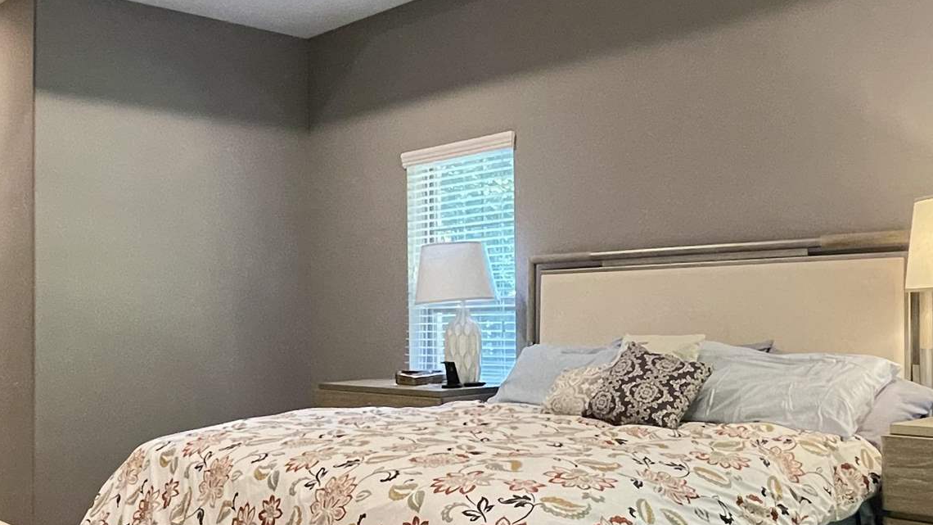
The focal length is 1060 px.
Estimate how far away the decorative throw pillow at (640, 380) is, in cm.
345.7
